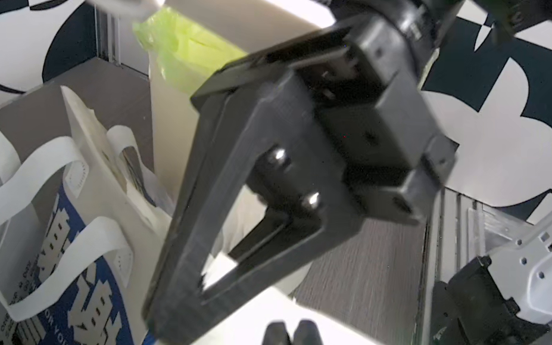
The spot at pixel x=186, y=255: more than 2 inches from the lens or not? yes
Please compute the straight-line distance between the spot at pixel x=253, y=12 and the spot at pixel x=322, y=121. 1.7 inches
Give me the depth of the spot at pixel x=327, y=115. 5.5 inches
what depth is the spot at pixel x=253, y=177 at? 6.1 inches
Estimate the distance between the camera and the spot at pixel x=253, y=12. 5.2 inches
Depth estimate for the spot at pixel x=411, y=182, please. 5.3 inches
